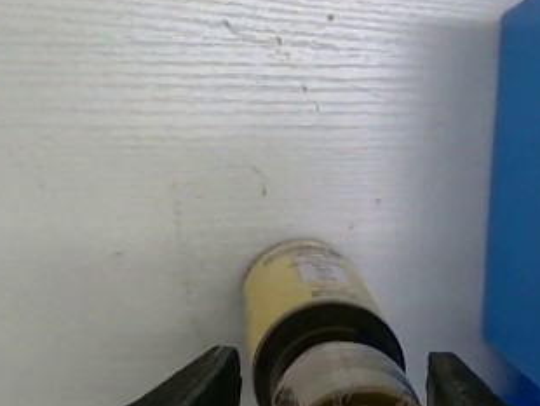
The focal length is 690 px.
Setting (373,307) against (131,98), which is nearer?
(373,307)

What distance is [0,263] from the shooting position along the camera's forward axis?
0.258 metres

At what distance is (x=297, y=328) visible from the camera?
0.155 m

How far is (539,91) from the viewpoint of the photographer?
213 mm

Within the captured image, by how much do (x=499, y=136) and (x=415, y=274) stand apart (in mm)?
61

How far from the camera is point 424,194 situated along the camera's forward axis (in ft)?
0.857

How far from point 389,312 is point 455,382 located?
5.97 inches

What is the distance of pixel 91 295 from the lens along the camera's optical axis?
26.0 cm

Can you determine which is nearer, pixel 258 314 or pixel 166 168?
pixel 258 314

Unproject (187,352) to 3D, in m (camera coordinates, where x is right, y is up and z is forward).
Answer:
(-0.031, -0.057, 0.262)

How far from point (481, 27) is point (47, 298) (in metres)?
0.190

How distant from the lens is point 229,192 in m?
0.259

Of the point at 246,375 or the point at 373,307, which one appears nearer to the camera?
the point at 373,307

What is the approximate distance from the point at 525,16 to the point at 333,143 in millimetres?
80

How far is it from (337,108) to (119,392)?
13.5cm

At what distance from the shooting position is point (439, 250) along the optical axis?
10.35 inches

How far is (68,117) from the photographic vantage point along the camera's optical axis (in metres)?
0.256

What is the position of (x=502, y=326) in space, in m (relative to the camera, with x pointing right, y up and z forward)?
(0.085, -0.045, 0.240)

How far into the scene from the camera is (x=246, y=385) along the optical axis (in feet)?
0.855

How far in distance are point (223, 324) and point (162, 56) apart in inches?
3.92

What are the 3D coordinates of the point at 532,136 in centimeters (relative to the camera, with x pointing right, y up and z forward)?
(8.5, 2.2, 21.6)
